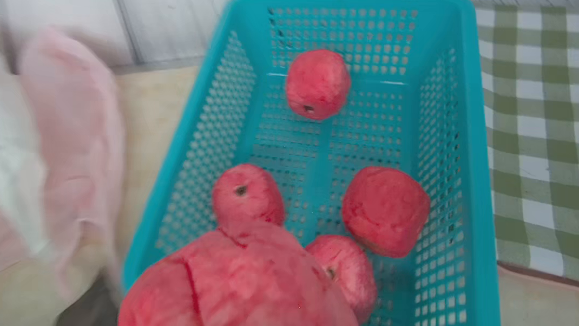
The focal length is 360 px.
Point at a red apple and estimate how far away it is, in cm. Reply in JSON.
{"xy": [319, 76], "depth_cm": 37.5}
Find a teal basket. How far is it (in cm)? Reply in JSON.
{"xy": [409, 121], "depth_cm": 40.5}
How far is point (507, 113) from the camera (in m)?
0.388
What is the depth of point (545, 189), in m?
0.344
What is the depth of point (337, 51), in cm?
42.1
